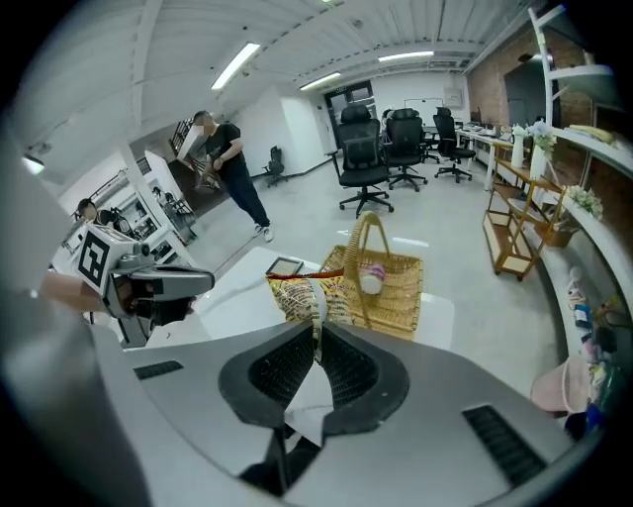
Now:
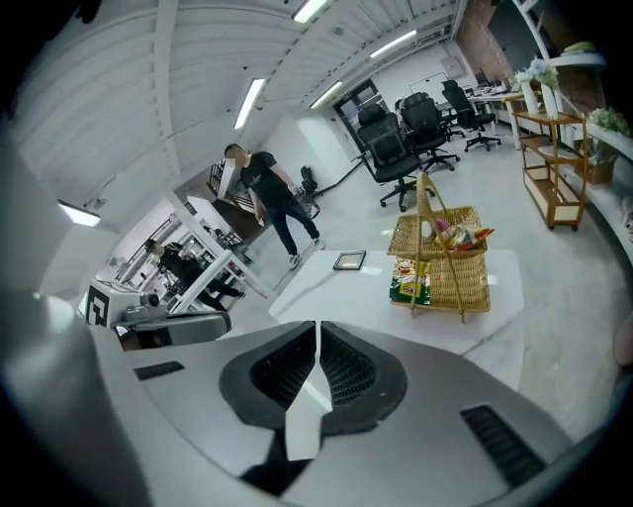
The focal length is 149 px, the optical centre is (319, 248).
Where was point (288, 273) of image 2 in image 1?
[231, 258]
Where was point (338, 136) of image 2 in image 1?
[319, 125]
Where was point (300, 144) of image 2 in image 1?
[277, 122]
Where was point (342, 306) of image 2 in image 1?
[265, 320]
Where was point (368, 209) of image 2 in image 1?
[327, 207]
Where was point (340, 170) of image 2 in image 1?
[312, 160]
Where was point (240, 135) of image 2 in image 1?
[217, 96]
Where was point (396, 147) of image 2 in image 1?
[369, 154]
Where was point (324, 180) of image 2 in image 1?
[293, 166]
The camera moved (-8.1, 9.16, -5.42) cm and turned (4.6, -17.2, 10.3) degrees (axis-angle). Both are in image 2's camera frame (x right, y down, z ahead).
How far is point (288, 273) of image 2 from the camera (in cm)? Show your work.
In image 1: (231, 258)
Lens distortion: too large to triangulate
Depth by eye ≈ 197.0 cm
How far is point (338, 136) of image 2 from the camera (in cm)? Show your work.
In image 1: (319, 125)
Lens distortion: too large to triangulate
Depth by eye ≈ 469.2 cm
